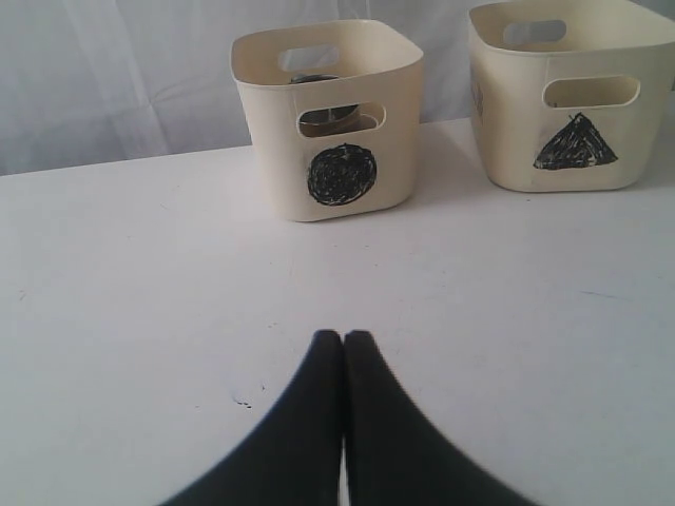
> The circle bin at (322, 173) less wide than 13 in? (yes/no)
yes
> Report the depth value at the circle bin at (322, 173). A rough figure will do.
It's 49 cm away.
